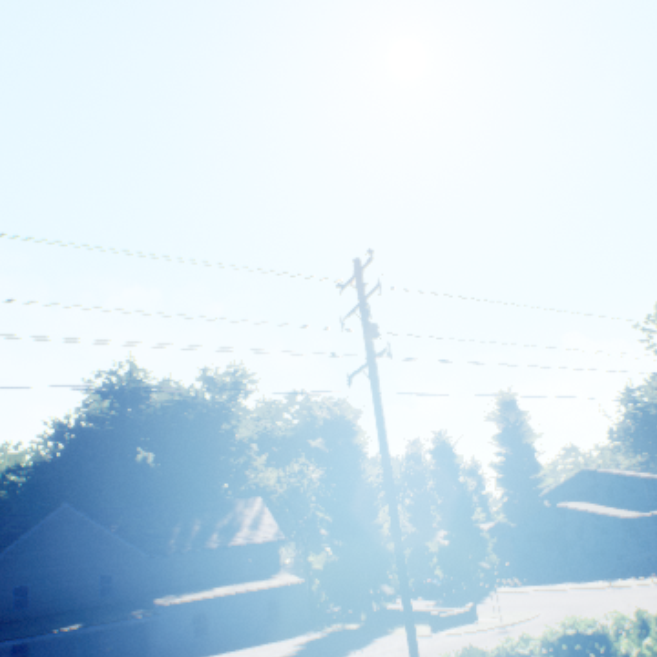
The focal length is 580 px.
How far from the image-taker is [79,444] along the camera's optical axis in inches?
2357

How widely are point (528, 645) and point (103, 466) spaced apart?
5429cm

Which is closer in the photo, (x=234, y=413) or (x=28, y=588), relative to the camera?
(x=28, y=588)

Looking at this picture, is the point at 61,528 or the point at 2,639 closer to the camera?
the point at 2,639

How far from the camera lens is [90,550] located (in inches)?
1642

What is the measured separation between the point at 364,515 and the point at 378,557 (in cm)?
330

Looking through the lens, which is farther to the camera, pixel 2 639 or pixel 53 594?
pixel 53 594

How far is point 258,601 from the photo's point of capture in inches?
1559

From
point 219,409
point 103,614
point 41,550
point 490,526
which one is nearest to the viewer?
point 103,614

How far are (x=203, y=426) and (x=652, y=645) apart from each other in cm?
5226

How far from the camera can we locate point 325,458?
133ft

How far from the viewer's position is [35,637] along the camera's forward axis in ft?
112

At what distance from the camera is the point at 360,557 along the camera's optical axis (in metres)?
37.8

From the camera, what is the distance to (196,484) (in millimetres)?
56568

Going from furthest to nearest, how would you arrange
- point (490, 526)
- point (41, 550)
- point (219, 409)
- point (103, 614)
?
point (490, 526) > point (219, 409) > point (41, 550) > point (103, 614)

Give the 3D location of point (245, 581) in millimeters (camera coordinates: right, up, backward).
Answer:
(-6065, -19119, -42622)

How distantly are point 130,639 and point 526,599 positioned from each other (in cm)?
2750

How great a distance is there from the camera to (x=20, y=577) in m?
39.6

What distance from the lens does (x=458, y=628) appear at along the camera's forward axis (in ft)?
89.8

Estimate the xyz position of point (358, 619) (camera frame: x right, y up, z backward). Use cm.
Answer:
(224, -2155, -4048)

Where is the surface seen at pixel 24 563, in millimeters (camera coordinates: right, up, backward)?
(-19899, -15928, -40020)

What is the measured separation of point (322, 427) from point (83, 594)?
19.7 meters

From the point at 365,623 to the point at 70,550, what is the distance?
21.0 m
